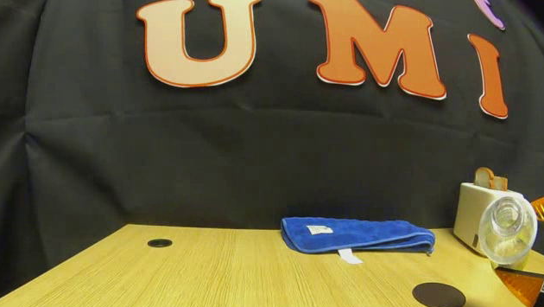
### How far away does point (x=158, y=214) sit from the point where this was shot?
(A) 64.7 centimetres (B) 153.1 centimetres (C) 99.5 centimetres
(A) 64.7 centimetres

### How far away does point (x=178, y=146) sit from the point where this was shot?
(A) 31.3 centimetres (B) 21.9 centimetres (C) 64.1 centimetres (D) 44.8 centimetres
(C) 64.1 centimetres

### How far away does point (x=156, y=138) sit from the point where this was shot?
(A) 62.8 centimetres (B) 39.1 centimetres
(A) 62.8 centimetres

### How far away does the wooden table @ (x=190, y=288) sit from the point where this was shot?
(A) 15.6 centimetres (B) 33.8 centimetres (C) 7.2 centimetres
(B) 33.8 centimetres

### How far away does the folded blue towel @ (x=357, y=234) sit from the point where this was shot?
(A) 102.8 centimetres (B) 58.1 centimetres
(B) 58.1 centimetres

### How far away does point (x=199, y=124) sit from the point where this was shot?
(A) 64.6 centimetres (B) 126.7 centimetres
(A) 64.6 centimetres

